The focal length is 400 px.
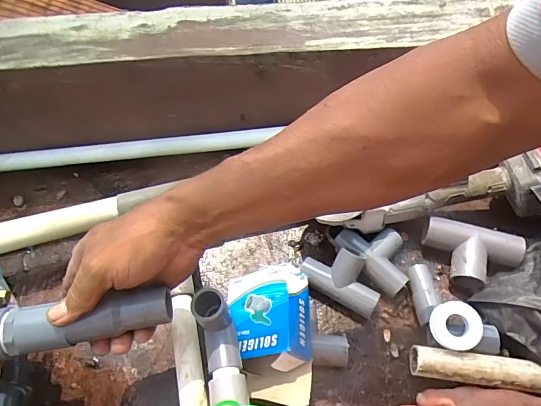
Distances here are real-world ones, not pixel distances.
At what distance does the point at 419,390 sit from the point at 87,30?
0.606m

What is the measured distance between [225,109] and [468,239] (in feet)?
1.219

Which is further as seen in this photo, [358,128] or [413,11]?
[413,11]

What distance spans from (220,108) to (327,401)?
15.97 inches

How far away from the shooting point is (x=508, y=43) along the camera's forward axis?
24.0cm

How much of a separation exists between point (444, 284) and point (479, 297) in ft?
0.146

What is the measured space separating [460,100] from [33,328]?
0.372 meters

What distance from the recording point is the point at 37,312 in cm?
34.0

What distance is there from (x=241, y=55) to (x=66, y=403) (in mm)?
464

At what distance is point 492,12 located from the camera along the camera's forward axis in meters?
0.548

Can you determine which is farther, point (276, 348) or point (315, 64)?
point (315, 64)

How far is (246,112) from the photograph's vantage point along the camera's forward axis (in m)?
0.586

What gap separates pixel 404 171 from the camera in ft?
0.937

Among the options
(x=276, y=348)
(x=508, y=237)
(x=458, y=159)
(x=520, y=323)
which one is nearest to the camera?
(x=458, y=159)

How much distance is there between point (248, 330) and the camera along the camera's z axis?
1.447 ft

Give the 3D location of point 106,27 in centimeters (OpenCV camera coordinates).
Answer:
(-21.7, -23.3, 53.0)

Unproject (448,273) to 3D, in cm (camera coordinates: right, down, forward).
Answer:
(23.3, 9.2, 52.2)

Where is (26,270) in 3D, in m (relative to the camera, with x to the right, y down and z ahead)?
(-0.336, 0.093, 0.550)

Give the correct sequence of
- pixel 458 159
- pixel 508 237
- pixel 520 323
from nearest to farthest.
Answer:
pixel 458 159, pixel 520 323, pixel 508 237

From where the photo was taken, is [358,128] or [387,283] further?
[387,283]

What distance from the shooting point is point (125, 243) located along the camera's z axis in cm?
30.0

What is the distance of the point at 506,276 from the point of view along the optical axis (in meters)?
0.500

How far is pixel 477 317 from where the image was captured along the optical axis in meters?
0.445
